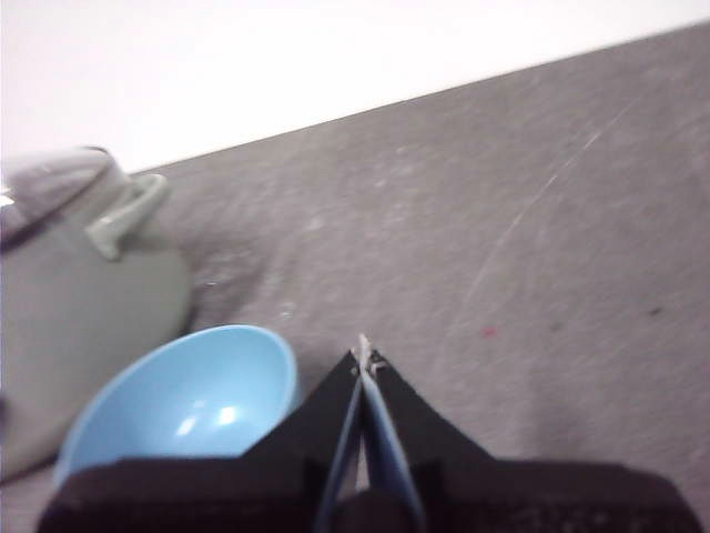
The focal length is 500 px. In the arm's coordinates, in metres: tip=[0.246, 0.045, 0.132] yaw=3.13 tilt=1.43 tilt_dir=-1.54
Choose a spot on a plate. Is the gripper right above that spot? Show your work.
Plate: pixel (182, 400)
Going straight down, the gripper lands: below the picture
Offset right in the picture ≈ -0.136 m
Offset up in the picture ≈ 0.113 m
Picture right, in the arm's axes = (cos(yaw), sin(yaw)) = (cos(3.13), sin(3.13)) = (-1.000, 0.012)
Picture up, in the arm's axes = (-sin(yaw), cos(yaw)) = (-0.012, -1.000)
Move = offset right × picture right + offset up × picture up = -0.136 × (-1.000, 0.012) + 0.113 × (-0.012, -1.000) = (0.135, -0.115) m
Target = tip + move = (0.246, 0.045) + (0.135, -0.115) = (0.381, -0.070) m
Distance to move = √(0.135² + (-0.115)²) = 0.177 m
Lined up (within 0.02 m)? 0.177 ≥ 0.02, so no
